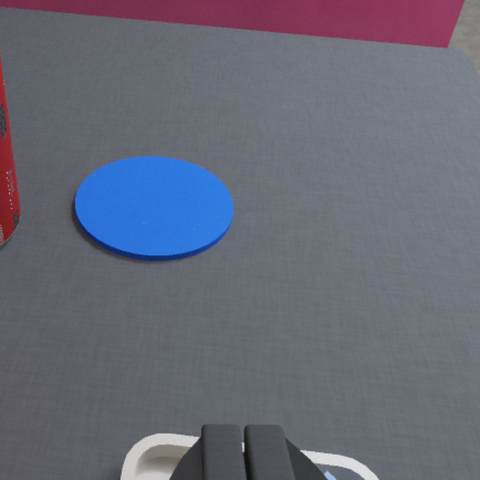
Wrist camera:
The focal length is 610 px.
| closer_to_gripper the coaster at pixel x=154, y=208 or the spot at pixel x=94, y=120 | The coaster |
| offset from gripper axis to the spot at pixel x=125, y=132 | Left: 55mm and up: 26mm |
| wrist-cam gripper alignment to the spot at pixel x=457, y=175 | Right: 164mm and up: 1mm |
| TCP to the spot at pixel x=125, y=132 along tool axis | 310mm |
